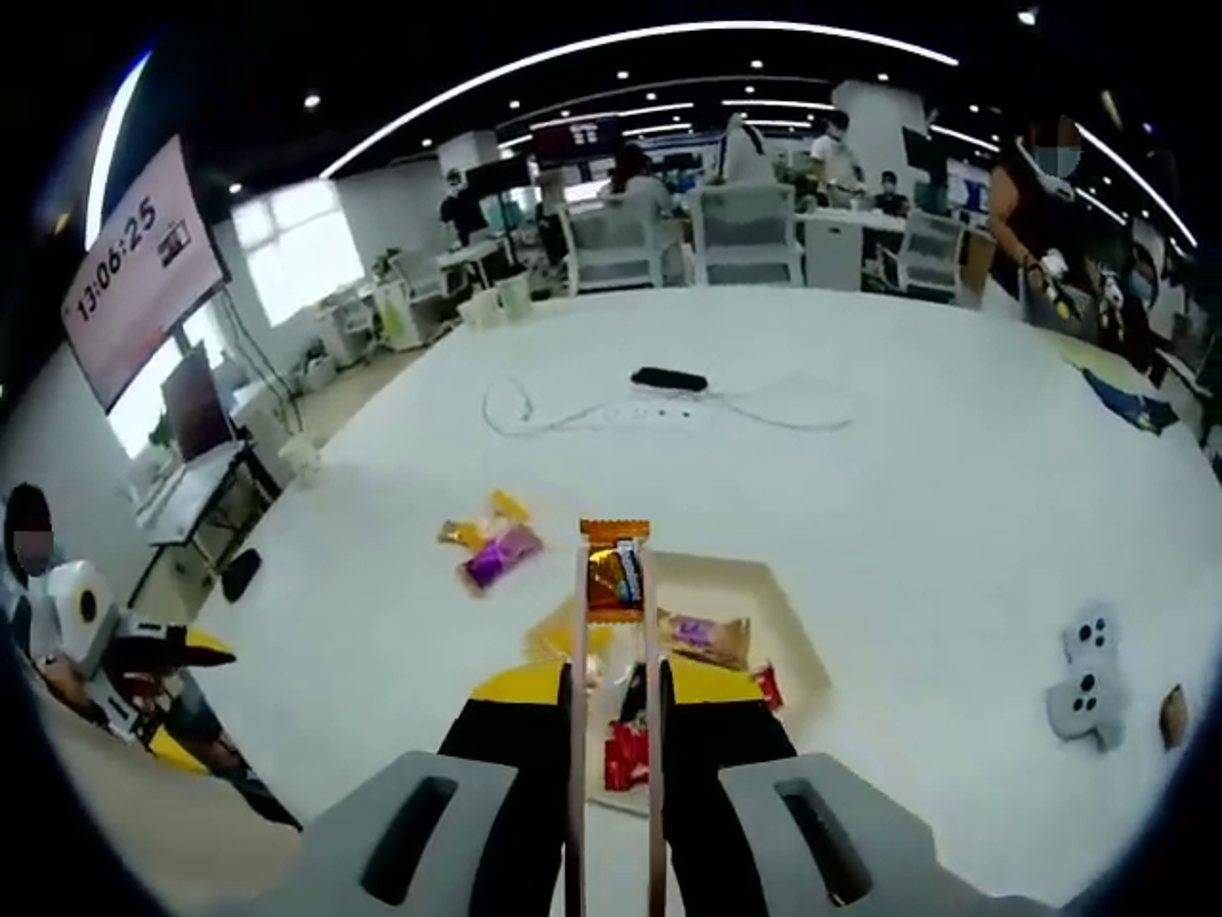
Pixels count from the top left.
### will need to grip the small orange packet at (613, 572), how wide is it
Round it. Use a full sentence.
From the image, the width of the small orange packet at (613, 572) is estimated at 2 cm.

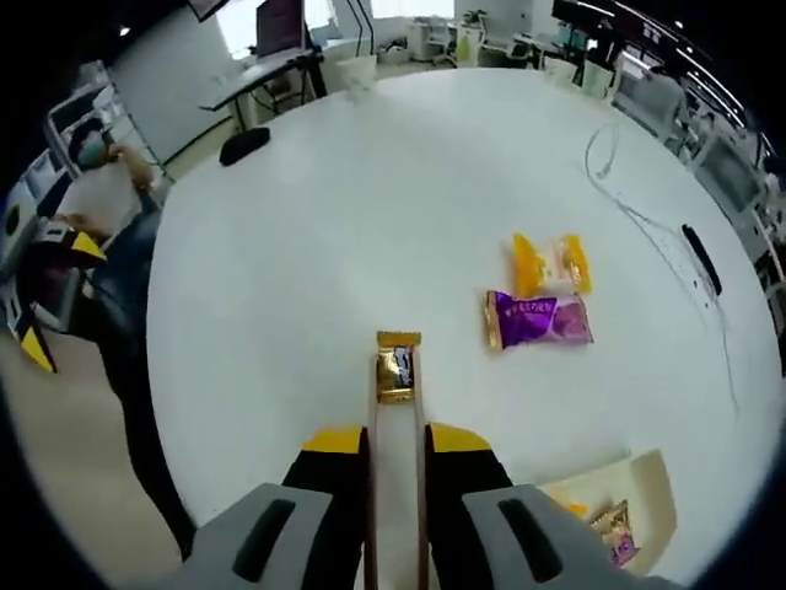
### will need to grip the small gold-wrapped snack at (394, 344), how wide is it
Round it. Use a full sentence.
From the image, the width of the small gold-wrapped snack at (394, 344) is estimated at 2 cm.

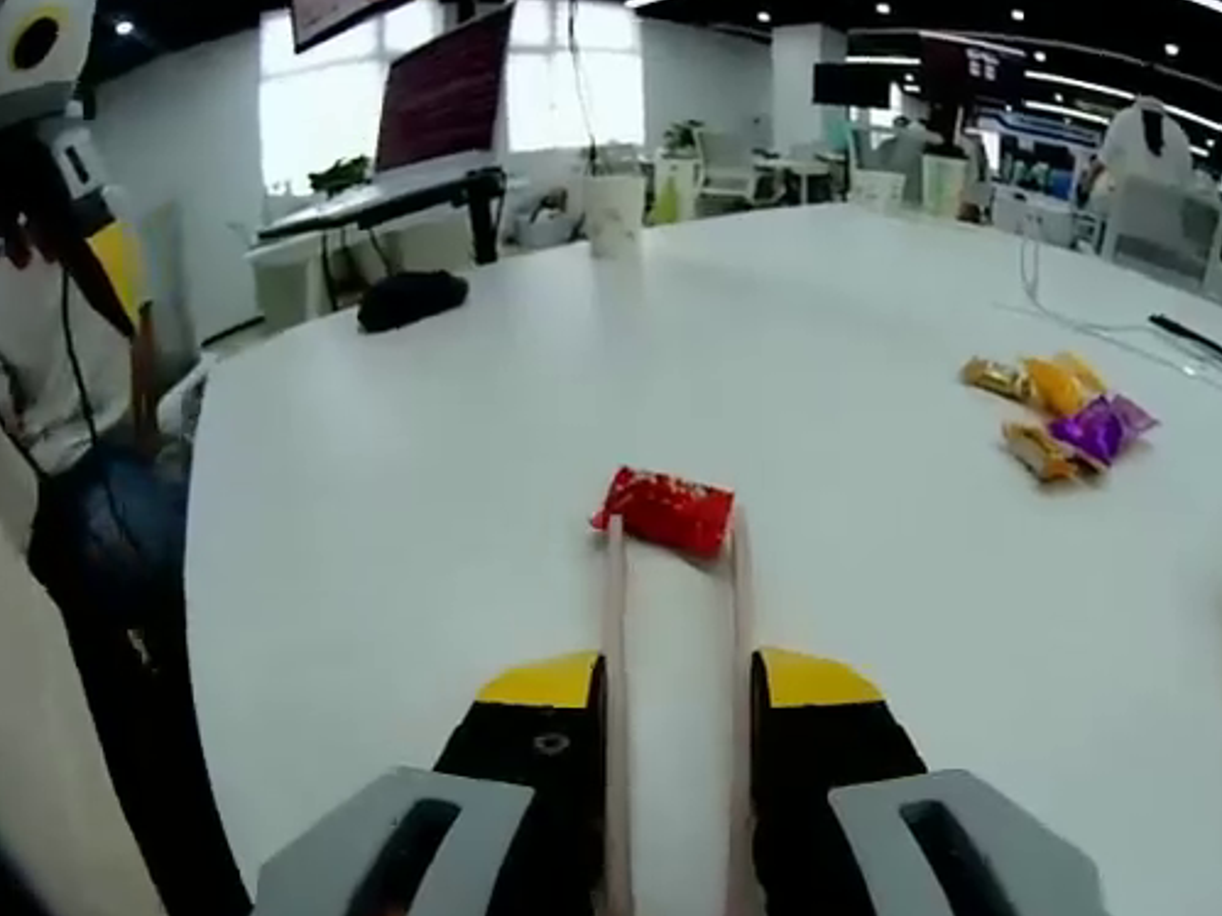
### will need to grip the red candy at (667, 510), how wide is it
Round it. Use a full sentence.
From the image, the width of the red candy at (667, 510) is estimated at 2 cm.

